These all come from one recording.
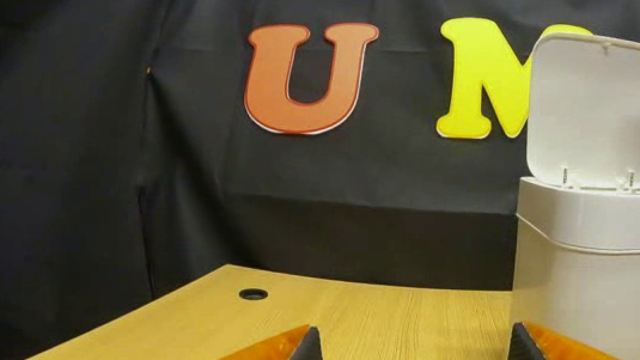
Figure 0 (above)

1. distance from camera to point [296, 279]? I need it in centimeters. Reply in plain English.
Somewhere near 73.5 centimetres.
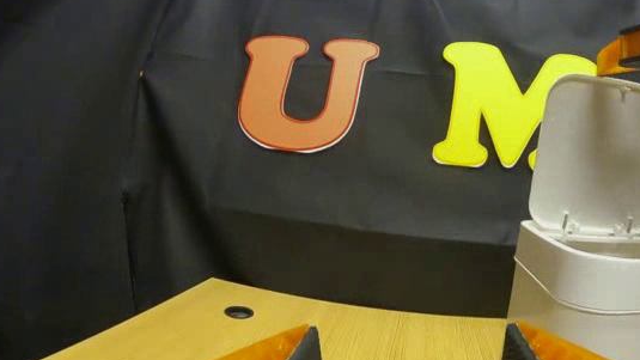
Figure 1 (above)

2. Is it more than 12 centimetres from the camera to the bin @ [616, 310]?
Yes.
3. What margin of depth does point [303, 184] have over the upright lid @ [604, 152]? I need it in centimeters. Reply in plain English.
I'd say 44.4 centimetres.
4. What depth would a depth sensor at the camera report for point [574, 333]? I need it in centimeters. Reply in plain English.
Close to 19.3 centimetres.
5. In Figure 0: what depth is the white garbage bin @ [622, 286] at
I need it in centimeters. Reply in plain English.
It's 18.2 centimetres away.
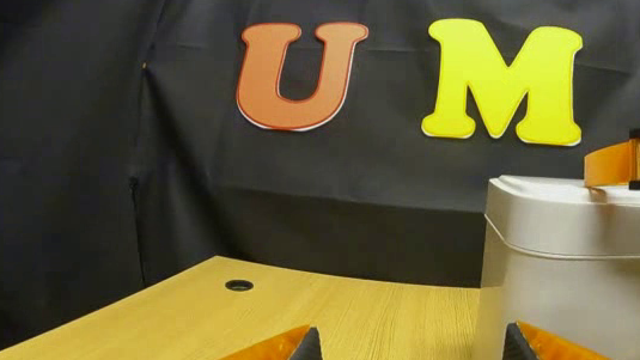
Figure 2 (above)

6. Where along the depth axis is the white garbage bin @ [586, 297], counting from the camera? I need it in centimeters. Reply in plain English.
That's 20.2 centimetres.
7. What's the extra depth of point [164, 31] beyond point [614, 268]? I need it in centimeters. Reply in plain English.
64.5 centimetres, approximately.
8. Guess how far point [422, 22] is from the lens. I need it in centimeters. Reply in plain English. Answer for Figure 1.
Point [422, 22] sits about 73.1 centimetres away.
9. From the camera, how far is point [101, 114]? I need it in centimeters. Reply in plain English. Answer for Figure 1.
I'd estimate 70.7 centimetres.
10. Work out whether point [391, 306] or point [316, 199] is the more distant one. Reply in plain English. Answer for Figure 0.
I think point [316, 199].
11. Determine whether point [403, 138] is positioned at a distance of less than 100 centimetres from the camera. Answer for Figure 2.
Yes.
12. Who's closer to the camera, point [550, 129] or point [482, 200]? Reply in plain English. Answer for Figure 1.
The nearer one is point [550, 129].
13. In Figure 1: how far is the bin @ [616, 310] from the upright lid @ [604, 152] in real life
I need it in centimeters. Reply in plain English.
approx 22.7 centimetres
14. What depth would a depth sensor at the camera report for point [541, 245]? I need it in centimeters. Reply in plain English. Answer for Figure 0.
The depth is 24.9 centimetres.
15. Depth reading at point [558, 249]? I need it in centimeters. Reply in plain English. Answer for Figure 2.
The depth is 20.8 centimetres.
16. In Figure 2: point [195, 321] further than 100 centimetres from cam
No.
